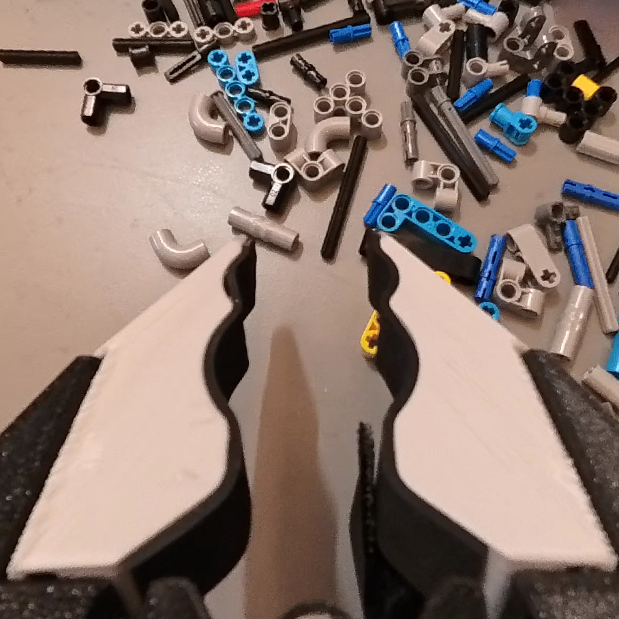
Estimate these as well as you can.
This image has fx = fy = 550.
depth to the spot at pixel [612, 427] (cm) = 7.9
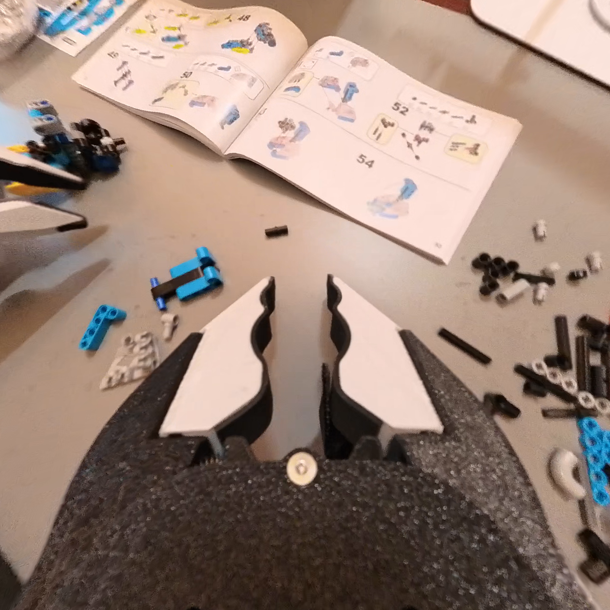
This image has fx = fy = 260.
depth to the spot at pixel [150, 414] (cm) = 6.6
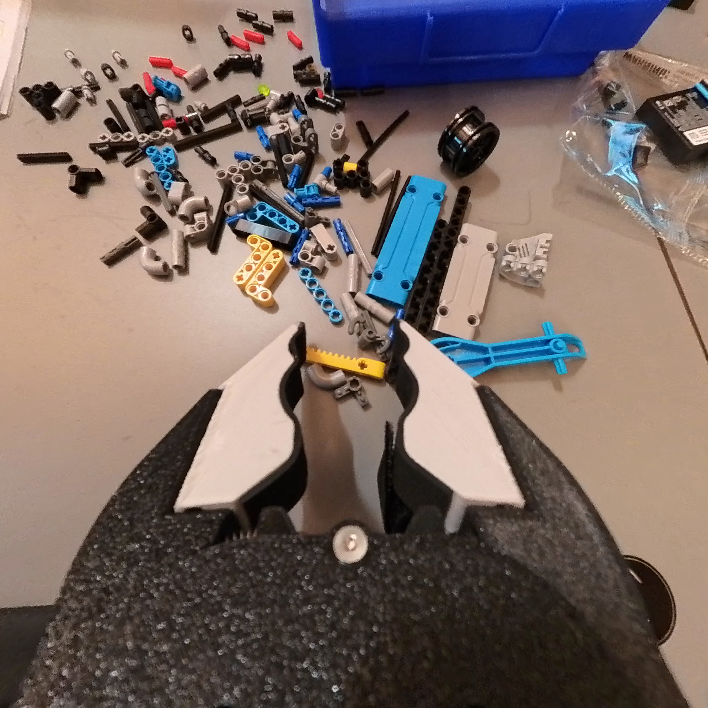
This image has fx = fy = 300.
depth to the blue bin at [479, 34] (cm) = 17.7
